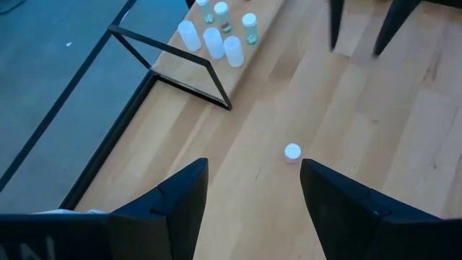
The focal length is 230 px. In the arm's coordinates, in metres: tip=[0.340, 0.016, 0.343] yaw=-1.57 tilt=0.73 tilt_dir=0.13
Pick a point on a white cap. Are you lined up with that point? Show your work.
White cap: pixel (249, 18)
Where the gripper would land, going straight down: (262, 211)
Gap right in the image ≈ -0.007 m
Gap up in the image ≈ 0.339 m
Image right, in the arm's axes = (cos(yaw), sin(yaw)) = (cos(-1.57), sin(-1.57)) = (0.001, -1.000)
Image up, in the arm's axes = (-sin(yaw), cos(yaw)) = (1.000, 0.001)
Move = gap right × image right + gap up × image up = -0.007 × (0.001, -1.000) + 0.339 × (1.000, 0.001) = (0.339, 0.007) m
Target = tip + move = (0.340, 0.016) + (0.339, 0.007) = (0.679, 0.023) m
Length of the move = √(0.339² + 0.007²) = 0.339 m
Lined up (within 0.02 m)? 0.339 ≥ 0.02, so no
